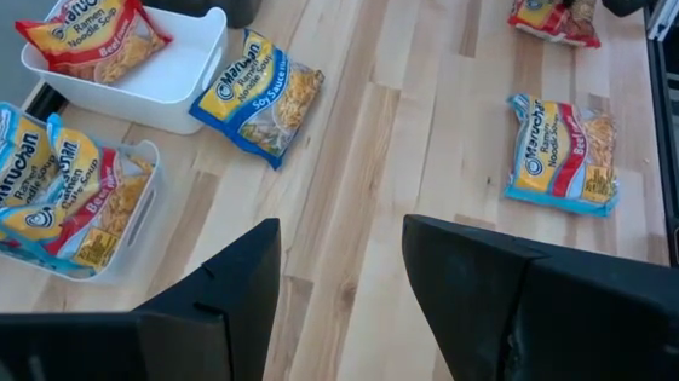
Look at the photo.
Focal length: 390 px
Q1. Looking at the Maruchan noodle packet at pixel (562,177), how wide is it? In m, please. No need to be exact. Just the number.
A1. 0.10

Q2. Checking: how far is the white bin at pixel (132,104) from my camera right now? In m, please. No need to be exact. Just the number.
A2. 0.42

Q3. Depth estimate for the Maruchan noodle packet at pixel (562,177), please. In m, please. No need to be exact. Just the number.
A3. 0.42

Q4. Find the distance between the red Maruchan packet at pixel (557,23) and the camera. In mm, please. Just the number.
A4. 509

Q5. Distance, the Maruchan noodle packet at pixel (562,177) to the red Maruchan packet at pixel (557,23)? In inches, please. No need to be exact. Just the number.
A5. 9

